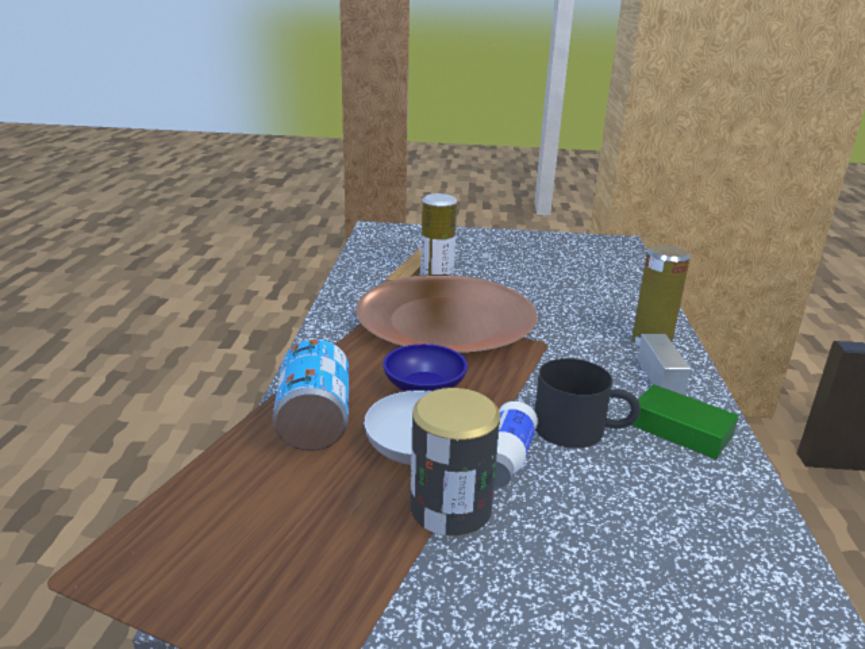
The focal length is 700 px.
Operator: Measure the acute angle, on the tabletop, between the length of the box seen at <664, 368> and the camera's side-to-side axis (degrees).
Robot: 88
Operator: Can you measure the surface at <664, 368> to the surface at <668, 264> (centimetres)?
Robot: 14
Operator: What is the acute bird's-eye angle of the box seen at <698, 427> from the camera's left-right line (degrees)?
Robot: 38
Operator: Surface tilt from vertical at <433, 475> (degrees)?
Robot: 0
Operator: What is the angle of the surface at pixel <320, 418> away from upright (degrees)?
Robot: 0
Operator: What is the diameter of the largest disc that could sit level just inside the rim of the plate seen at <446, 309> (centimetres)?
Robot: 24
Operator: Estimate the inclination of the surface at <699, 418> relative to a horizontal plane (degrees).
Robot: 0
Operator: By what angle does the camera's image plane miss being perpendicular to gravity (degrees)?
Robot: 64
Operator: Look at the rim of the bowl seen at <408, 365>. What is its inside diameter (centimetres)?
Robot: 9
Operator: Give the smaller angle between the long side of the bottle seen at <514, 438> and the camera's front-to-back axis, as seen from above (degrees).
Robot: 17
